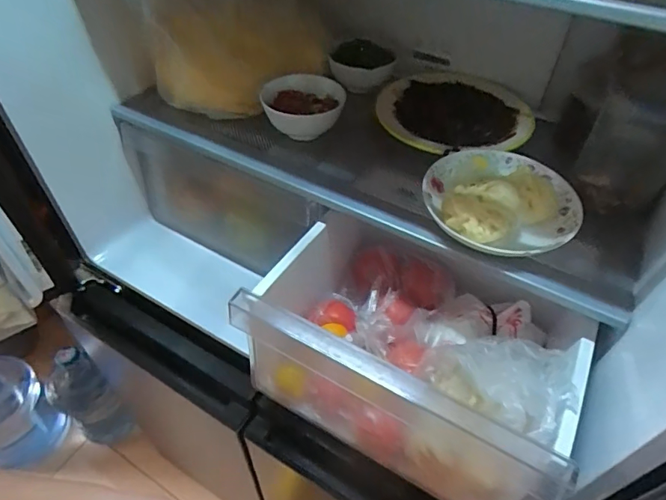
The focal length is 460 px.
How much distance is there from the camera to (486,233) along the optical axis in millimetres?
472

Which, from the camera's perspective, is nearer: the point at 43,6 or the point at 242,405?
the point at 43,6

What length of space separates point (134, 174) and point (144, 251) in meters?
0.132

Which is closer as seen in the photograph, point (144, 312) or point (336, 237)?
point (336, 237)

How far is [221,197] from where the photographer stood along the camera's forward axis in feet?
2.296

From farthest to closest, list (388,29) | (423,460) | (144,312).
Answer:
(144,312)
(388,29)
(423,460)

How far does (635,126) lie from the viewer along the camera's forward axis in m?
0.492

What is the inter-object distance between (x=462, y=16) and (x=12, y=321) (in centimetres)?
77.4

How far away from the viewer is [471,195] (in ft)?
1.579

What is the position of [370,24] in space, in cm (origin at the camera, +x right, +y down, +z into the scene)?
(5.0, -30.1, 61.0)

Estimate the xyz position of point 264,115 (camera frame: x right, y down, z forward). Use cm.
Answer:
(-9.1, -17.9, 60.8)

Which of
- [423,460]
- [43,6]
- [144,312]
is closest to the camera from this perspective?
[423,460]

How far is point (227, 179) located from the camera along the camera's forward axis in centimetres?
64.8

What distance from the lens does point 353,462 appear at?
60.4 centimetres

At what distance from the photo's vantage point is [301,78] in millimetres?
642

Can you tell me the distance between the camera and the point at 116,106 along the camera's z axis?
0.674 metres

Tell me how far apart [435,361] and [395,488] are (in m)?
0.186

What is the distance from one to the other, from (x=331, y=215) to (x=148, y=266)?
0.373 metres

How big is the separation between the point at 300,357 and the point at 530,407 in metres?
0.229

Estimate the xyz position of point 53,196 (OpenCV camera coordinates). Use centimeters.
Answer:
(-43.3, -8.3, 70.8)

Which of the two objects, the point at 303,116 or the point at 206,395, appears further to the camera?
the point at 206,395

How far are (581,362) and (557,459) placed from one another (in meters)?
0.110

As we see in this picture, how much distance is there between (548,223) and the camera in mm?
510
